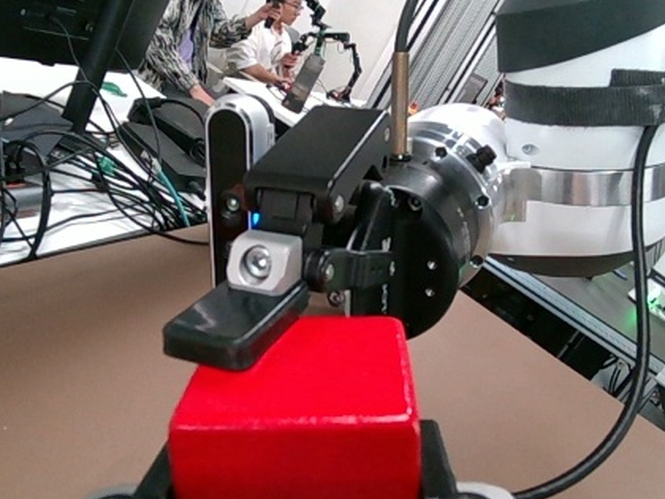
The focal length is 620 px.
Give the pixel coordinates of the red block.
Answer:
(295, 468)

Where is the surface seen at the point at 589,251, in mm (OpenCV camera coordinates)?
(129, 1, 306)

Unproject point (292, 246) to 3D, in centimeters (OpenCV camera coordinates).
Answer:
(-1.0, -0.1, 15.5)

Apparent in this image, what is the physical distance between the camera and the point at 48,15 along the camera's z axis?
35.82 inches

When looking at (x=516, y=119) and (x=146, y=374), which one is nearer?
(x=516, y=119)

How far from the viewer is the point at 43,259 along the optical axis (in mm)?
705

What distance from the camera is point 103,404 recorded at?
0.557 meters

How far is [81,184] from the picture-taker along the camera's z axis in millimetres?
892

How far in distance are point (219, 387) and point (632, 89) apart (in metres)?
0.242

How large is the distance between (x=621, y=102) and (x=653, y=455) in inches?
42.60

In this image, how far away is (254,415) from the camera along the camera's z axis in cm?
11.6

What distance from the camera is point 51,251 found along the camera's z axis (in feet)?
2.362

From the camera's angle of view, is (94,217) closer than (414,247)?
No

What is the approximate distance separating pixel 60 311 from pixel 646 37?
0.581m

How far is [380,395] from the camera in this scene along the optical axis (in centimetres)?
12.1

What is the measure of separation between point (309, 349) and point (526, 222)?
0.203m

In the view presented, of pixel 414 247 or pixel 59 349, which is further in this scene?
pixel 59 349

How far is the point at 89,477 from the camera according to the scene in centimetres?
48.4
